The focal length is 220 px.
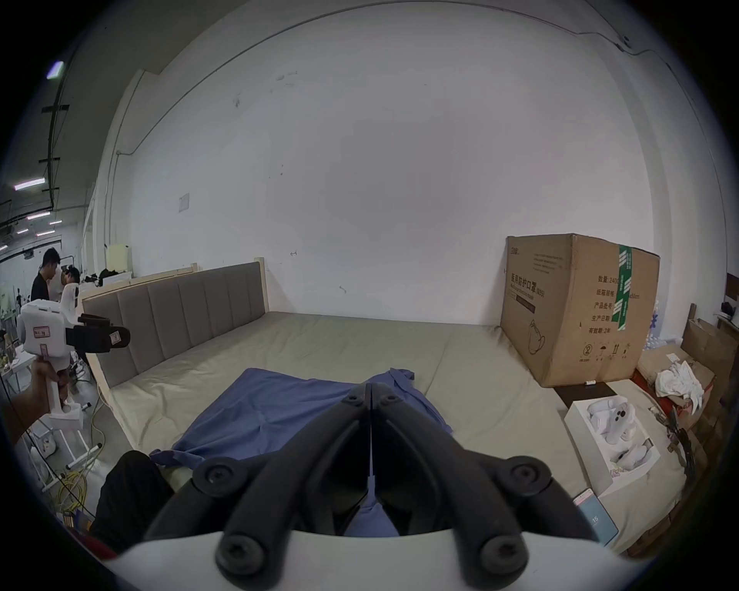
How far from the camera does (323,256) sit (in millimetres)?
1276

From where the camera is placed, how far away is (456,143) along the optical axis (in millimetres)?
940

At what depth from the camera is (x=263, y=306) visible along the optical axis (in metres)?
1.39

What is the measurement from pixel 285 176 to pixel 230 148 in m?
0.72

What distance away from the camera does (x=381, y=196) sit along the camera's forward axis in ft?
3.66

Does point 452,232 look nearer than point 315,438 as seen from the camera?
No

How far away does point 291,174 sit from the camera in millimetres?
1206

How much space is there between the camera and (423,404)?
51.9cm

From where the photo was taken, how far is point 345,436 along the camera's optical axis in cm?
6.8

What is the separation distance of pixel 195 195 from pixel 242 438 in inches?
82.62

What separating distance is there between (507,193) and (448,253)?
1.594ft

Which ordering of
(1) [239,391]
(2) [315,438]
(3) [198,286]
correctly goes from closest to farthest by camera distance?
(2) [315,438], (1) [239,391], (3) [198,286]

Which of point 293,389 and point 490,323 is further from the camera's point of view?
point 490,323

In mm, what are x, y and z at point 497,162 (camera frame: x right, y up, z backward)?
(693, 720, -906)

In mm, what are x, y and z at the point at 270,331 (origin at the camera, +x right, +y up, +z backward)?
(-520, -191, -1063)

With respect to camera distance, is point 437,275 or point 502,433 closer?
point 502,433

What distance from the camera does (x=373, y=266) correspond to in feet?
3.99

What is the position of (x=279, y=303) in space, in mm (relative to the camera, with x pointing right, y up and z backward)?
(-624, -52, -1430)

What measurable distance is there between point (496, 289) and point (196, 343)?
5.287 ft

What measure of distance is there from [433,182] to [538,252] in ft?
2.14

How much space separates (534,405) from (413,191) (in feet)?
3.58

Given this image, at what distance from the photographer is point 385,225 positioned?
115.0 centimetres

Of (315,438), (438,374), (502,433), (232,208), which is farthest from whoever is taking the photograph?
(232,208)
